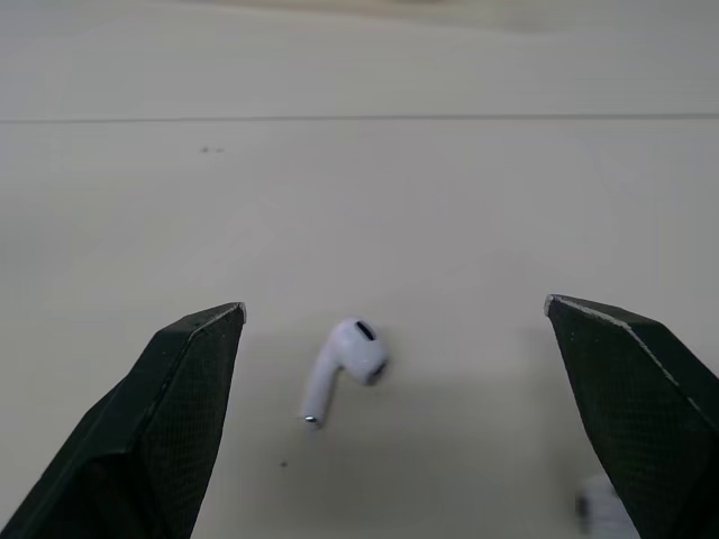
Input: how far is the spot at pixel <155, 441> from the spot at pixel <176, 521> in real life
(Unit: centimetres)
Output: About 1.5cm.
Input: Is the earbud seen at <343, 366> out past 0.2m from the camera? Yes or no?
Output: No.
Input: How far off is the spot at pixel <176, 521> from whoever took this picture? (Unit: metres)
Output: About 0.065m.
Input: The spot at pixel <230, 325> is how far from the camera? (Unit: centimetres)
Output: About 9.5cm.
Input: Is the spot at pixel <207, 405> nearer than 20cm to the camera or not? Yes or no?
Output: Yes.
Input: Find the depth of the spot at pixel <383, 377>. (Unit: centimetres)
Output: About 11.4cm.
